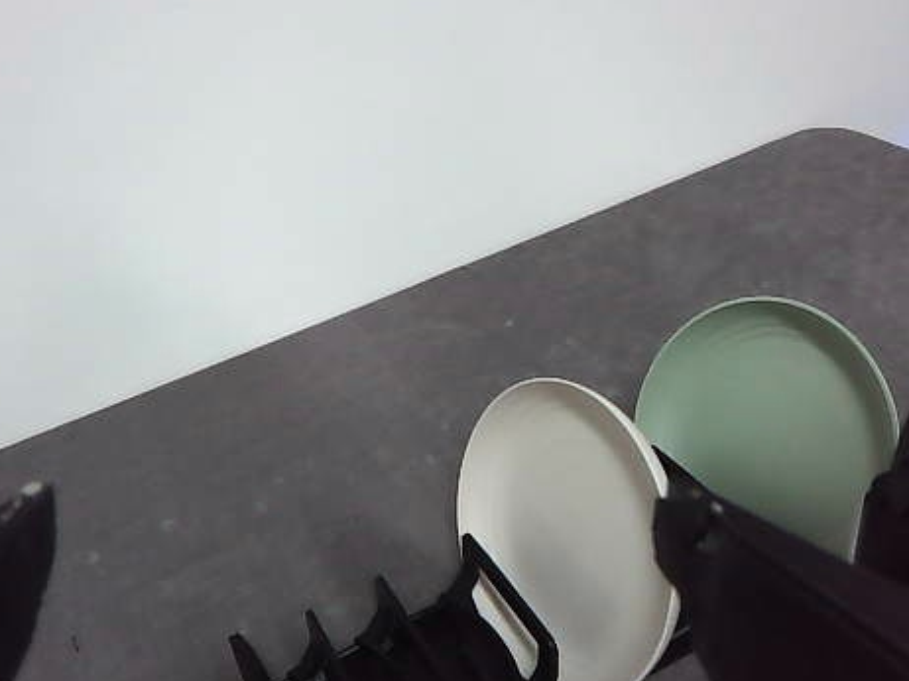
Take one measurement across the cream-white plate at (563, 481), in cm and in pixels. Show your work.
Real span: about 19.2 cm
Edges: (500, 395), (656, 662)
Span in the image = sqrt((656 - 500)^2 + (662 - 395)^2) = 309 px
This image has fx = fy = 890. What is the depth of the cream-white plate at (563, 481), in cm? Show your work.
Depth = focal length * real span / span in the image = 890 * 19.2 / 309 = 55.3 cm
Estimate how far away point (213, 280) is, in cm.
90.2
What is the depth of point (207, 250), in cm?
88.0
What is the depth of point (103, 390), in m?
0.914
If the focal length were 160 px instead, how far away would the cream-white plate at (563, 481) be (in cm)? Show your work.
Depth = focal length * real span / span in the image = 160 * 19.2 / 309 = 9.9 cm
